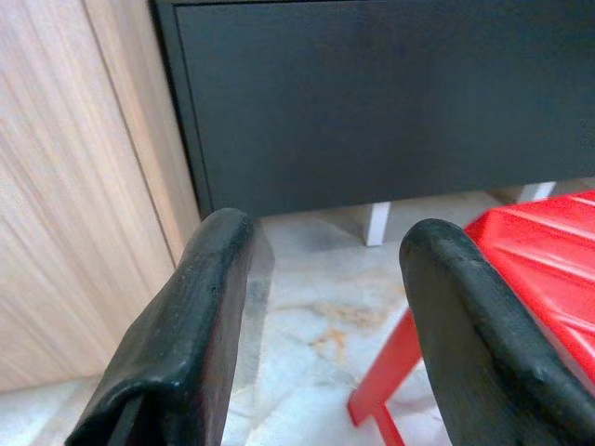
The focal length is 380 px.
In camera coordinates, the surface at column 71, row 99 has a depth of 28.9 cm.
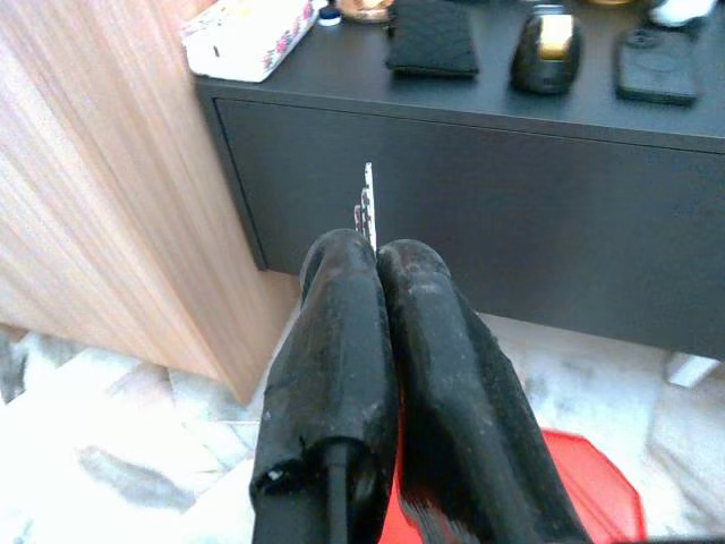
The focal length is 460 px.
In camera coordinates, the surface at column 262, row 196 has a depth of 63.7 cm.
